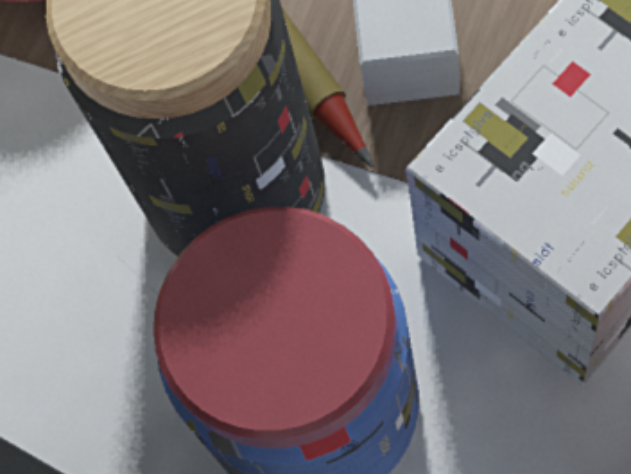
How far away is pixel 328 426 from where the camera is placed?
391mm

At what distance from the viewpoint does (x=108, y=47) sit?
1.270 ft

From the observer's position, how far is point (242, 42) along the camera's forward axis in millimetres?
384

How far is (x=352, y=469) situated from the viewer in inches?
17.12

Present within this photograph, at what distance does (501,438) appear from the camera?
0.480m

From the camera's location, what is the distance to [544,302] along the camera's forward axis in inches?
17.20

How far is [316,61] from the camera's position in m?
0.519
